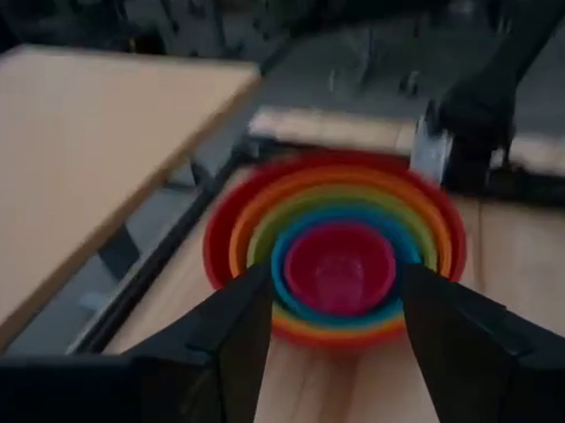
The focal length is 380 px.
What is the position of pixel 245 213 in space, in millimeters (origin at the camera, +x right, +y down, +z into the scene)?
(-40, 2, 423)

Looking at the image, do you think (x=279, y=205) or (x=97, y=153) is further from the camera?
(x=97, y=153)

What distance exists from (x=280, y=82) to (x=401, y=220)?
2.27m

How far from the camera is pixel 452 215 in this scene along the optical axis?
0.36 m

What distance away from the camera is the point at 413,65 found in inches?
97.81

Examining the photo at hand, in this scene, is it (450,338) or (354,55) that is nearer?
(450,338)

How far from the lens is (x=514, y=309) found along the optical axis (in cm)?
39.9

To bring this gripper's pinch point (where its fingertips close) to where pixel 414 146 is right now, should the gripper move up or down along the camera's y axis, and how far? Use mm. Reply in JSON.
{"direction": "up", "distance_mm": 114}

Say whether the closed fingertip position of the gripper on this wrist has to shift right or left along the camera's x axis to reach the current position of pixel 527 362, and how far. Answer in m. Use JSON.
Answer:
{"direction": "right", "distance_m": 0.018}

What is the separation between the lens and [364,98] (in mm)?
2226

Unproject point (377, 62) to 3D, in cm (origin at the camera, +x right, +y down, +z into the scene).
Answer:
(64.9, -101.7, 256.5)

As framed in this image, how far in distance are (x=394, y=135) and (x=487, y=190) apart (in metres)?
0.20

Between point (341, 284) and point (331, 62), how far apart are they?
99.75 inches

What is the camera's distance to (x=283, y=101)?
7.589 ft

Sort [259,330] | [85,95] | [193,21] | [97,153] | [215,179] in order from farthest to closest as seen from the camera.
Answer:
[193,21] → [85,95] → [97,153] → [215,179] → [259,330]

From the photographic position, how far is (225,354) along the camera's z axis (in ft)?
0.20

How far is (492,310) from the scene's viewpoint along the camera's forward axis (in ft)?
0.24

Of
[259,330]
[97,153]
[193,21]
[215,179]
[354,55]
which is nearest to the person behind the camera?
[259,330]

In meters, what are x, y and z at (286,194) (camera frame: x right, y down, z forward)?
(0.005, -0.020, 0.445)

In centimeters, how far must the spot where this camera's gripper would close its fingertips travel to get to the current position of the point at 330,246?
32.2

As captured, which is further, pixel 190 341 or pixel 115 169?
pixel 115 169

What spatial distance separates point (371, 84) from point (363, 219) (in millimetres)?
2143

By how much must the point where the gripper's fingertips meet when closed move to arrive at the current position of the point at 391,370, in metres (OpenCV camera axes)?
(0.091, 0.140, 0.264)

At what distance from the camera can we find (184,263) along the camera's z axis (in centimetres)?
51.4

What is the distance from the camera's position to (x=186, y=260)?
0.52 metres

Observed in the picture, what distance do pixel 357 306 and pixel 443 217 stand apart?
126 millimetres

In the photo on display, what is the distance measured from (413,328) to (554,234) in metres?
0.49
